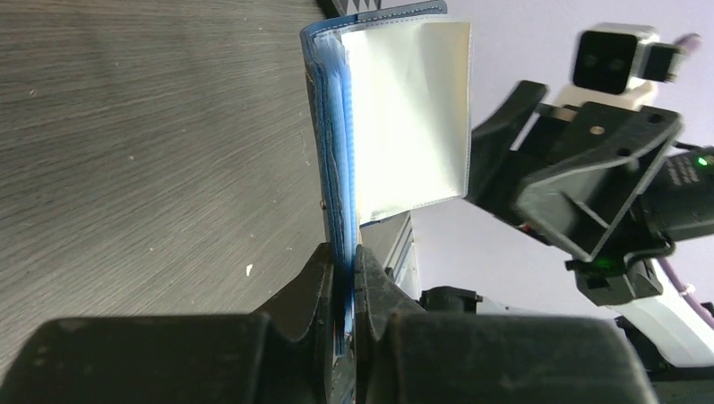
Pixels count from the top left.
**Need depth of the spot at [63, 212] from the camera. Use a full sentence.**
Relative to the camera, the spot at [63, 212] sits at a depth of 17.4 cm.

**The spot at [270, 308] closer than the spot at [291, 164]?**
yes

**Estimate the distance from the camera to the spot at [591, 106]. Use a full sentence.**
The z-distance from the camera to the spot at [591, 106] is 26.7 cm.

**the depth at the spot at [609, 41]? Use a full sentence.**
Relative to the camera, the spot at [609, 41] sits at a depth of 26.4 cm.

